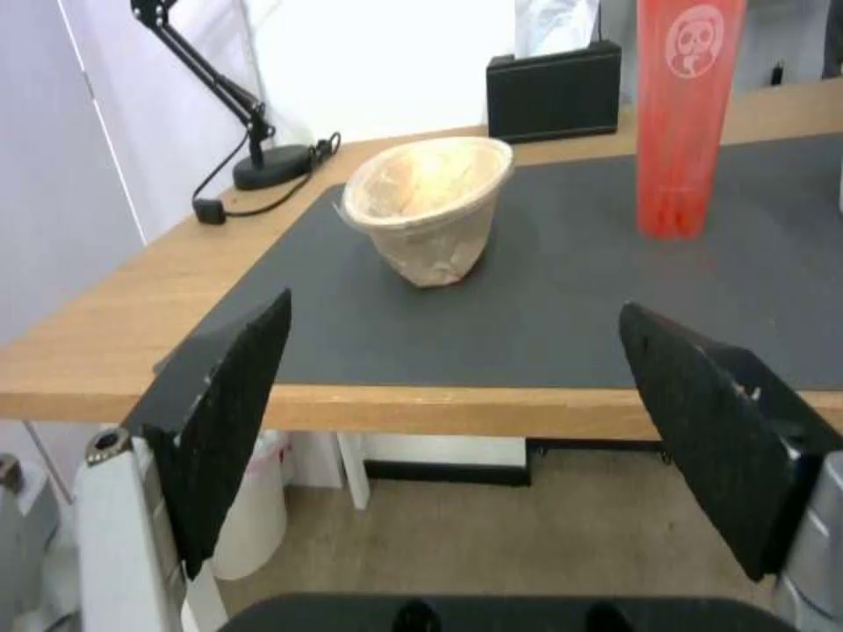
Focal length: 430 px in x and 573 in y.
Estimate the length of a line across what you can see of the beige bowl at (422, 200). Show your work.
True size ≈ 13.4 cm
Edges: (352, 176), (490, 224)
Apparent size = √((490 − 352)² + (224 − 176)²) = 146 px
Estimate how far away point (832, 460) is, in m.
0.069
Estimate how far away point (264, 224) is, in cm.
57.5
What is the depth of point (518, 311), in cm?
33.1
